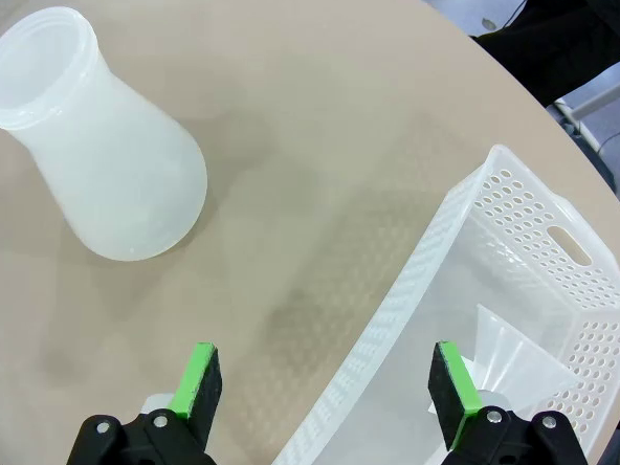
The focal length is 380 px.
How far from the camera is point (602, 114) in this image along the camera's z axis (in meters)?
1.566

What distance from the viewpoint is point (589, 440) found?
0.206 metres

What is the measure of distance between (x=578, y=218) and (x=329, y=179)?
190 millimetres

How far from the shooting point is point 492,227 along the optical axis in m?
0.293

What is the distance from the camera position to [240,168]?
0.272 m

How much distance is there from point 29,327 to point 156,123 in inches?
7.42

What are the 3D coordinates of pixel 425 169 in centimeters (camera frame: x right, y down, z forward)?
(9.4, -5.2, 29.8)

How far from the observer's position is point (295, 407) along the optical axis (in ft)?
0.816

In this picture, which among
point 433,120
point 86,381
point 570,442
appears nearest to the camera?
point 570,442

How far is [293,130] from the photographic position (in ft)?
0.932

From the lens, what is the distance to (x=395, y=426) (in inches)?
10.12

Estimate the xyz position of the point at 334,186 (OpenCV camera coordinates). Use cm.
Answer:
(1.8, -3.4, 28.2)

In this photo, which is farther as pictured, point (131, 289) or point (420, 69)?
point (420, 69)

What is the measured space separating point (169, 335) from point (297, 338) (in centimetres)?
9.0

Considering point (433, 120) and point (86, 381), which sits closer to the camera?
point (86, 381)

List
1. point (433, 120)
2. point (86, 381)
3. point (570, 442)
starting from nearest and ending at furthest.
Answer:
point (570, 442), point (86, 381), point (433, 120)

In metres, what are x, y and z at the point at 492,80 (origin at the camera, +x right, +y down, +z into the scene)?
(0.183, -0.154, 0.333)

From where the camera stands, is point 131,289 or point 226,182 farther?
point 226,182

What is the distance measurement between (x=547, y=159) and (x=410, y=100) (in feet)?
0.521

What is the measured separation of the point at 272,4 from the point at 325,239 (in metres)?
0.218

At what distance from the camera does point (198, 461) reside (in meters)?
0.082

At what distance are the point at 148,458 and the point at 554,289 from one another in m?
0.343

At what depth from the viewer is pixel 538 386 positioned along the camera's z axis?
0.929ft
